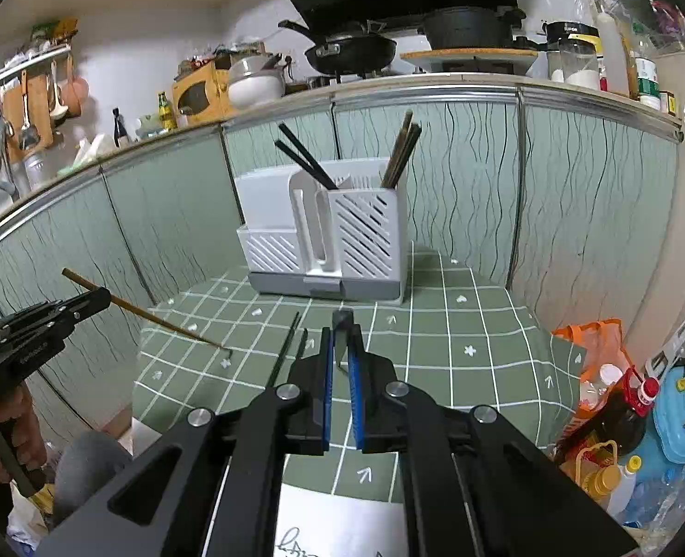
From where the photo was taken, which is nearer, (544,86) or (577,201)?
(544,86)

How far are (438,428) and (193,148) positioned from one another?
3.208 ft

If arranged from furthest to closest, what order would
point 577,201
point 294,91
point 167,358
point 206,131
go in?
1. point 294,91
2. point 206,131
3. point 577,201
4. point 167,358

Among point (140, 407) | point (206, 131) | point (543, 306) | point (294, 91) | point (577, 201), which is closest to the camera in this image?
point (140, 407)

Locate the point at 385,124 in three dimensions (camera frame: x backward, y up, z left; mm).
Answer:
(-589, 358, -102)

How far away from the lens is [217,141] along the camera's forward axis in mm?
835

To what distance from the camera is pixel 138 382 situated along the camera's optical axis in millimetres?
299

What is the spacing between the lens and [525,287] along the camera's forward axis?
606 millimetres

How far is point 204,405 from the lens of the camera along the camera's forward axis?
0.275 metres

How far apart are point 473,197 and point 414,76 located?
1.002 ft

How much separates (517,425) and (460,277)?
256 millimetres

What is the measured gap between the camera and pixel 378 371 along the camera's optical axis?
9.4 cm

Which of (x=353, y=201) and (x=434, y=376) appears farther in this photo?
(x=353, y=201)

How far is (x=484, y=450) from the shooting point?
5.5cm

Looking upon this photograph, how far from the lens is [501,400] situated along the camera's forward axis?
235mm

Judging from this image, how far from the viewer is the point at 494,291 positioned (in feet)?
1.236

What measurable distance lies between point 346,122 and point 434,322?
0.534 meters

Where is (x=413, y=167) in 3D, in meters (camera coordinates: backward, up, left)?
(-0.618, 0.259, -0.167)

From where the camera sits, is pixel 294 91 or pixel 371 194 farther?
pixel 294 91

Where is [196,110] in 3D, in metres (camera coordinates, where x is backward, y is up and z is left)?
(-1.005, 0.762, 0.664)

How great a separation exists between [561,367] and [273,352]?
14.36 inches

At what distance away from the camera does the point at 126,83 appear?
31.45 inches

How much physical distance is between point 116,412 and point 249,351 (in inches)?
29.79
